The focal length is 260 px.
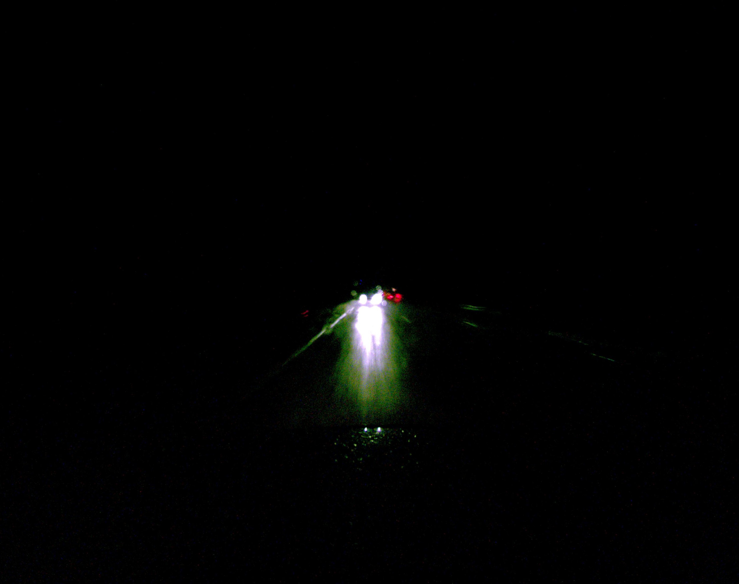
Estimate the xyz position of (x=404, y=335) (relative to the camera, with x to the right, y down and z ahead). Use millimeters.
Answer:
(1276, 1545, 9979)

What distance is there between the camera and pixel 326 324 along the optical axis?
470 inches

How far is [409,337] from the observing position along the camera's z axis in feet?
30.7

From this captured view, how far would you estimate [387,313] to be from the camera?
20.7 m

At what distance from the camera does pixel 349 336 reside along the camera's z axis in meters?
10.0

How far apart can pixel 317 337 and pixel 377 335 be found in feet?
7.28

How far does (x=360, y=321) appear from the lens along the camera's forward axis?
15249 millimetres

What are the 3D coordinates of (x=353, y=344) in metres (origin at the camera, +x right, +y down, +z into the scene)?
(-0.59, 1.63, 8.59)

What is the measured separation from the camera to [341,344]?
8.59 metres

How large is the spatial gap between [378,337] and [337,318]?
19.7 feet

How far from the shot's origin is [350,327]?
12.5 m

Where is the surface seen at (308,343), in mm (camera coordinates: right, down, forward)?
(-1998, 1546, 8306)

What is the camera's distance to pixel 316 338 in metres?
9.21

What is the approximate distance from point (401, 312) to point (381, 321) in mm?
6641

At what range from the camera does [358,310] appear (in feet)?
77.4
